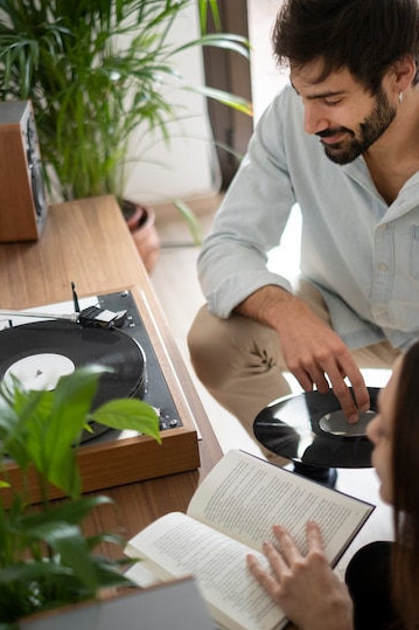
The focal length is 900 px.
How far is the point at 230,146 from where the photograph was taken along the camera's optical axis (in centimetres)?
319

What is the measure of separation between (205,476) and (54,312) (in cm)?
44

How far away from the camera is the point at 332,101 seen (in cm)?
157

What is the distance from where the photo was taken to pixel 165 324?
147 centimetres

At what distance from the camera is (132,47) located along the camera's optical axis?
224 centimetres

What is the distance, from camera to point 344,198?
5.72 ft

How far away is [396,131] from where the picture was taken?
1.66m

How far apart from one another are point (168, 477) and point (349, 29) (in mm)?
819

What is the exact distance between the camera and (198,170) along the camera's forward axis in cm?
309

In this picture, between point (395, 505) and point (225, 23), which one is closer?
point (395, 505)

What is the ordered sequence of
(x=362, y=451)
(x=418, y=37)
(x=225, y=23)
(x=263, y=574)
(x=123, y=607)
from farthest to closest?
(x=225, y=23) → (x=418, y=37) → (x=362, y=451) → (x=263, y=574) → (x=123, y=607)

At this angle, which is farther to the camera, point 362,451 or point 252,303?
point 252,303

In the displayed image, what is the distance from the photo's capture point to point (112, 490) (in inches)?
45.8

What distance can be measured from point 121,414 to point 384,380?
1255mm

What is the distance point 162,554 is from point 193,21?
7.16ft

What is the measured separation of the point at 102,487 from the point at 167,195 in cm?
204

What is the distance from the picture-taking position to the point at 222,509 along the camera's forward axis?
1.09 meters

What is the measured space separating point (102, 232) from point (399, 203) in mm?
613

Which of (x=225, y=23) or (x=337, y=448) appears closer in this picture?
(x=337, y=448)

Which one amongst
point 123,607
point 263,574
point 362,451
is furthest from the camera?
point 362,451

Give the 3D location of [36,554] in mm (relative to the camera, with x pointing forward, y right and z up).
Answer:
(819, -156, -216)

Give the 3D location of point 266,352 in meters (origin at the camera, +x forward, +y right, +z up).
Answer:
(1.77, 0.11, -0.07)

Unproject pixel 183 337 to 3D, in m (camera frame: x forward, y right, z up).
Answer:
(2.49, -0.07, -0.06)
